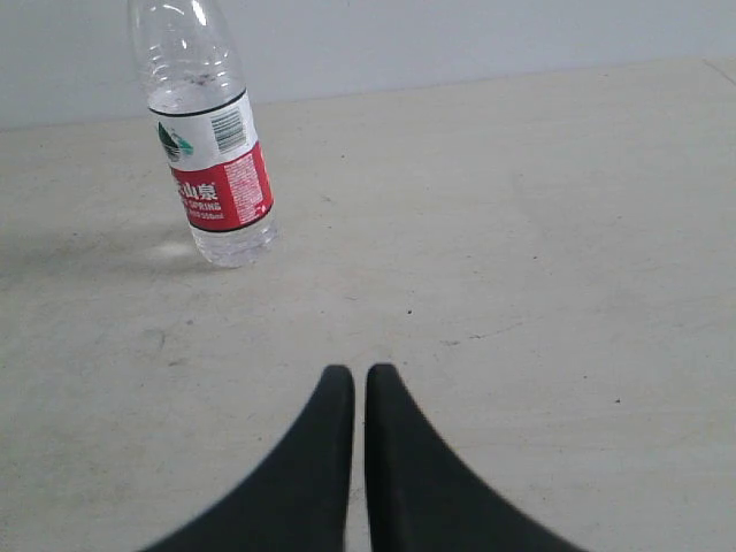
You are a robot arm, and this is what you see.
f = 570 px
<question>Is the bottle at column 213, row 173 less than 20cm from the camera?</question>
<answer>nope</answer>
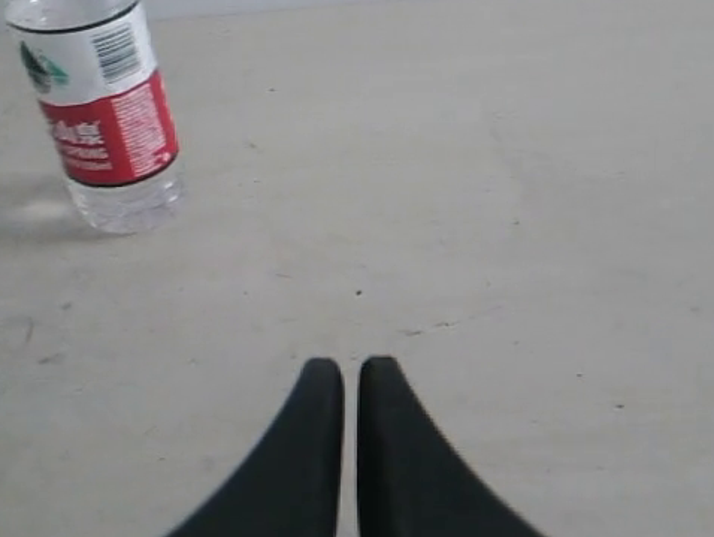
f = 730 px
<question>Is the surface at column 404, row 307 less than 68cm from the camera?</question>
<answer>yep</answer>
